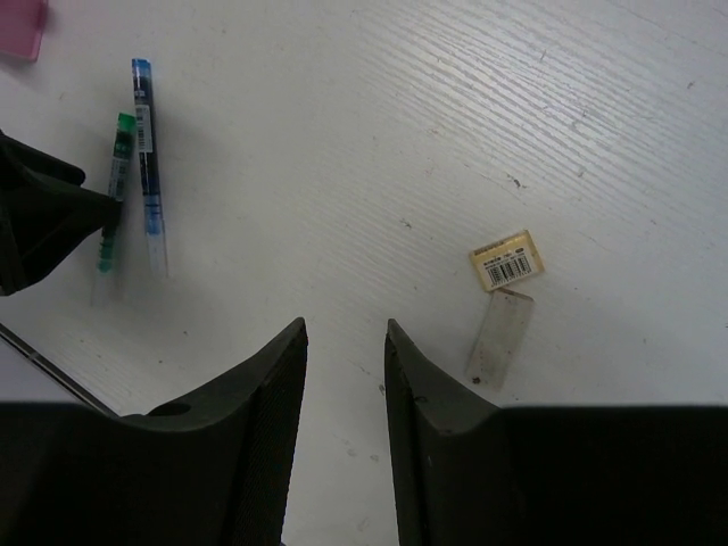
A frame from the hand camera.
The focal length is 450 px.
how far till the fingertips are even with the barcode at (509, 270) 2.6 inches.
how far till the fingertips are even with the pink tray at (18, 27) 9.2 inches.
What is the lateral distance, with direction, from the gripper tips to the barcode at (509, 270)? 3.1 inches right.
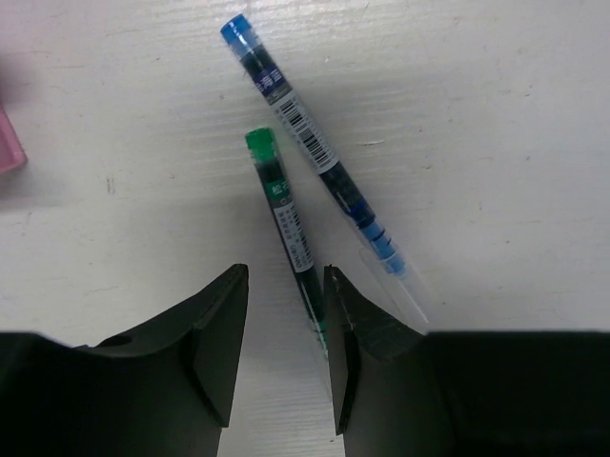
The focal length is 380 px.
how far till the fingertips are even with the green pen at (259, 140) 1.2 inches.
how far till the fingertips are even with the blue pen at (240, 37) 1.8 inches.
What is the lateral distance, with direction, from the gripper tips to the green pen at (259, 140)? 0.3 inches left.
